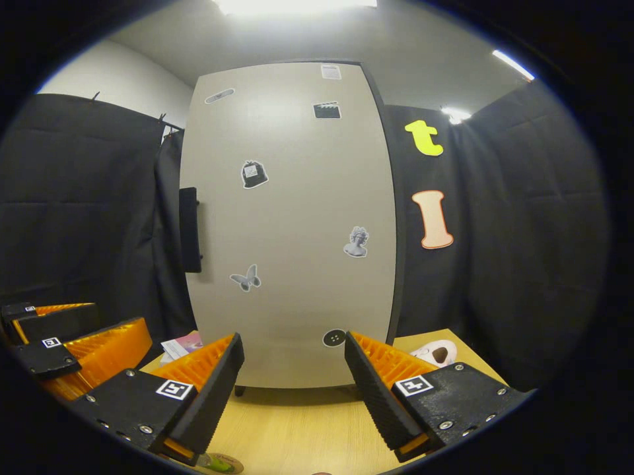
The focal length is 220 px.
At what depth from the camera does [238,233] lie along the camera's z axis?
30.1cm

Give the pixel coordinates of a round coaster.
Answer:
(220,464)

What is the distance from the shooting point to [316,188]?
308mm

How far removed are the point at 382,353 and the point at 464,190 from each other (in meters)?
1.082

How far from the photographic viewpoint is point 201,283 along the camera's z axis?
0.298m

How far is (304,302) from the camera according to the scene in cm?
30.9

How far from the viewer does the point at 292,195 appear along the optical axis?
305 millimetres

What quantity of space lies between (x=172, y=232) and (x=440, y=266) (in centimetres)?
123.6

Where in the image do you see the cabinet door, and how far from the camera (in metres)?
[290, 225], 0.306 metres

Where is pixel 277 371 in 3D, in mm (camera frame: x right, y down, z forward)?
(-64, 276, 303)

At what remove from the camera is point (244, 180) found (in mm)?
299

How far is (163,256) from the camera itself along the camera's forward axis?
809 millimetres

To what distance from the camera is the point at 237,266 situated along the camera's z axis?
11.86 inches

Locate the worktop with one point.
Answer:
(302,423)

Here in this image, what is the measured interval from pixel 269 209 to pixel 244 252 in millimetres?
83

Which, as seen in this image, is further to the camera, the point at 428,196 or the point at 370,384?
the point at 428,196

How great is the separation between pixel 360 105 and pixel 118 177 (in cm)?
102.8

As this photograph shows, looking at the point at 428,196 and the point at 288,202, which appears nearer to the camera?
the point at 288,202

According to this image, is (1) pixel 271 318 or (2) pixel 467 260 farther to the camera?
(2) pixel 467 260

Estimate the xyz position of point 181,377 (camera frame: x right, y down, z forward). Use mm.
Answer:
(-64, 79, 64)
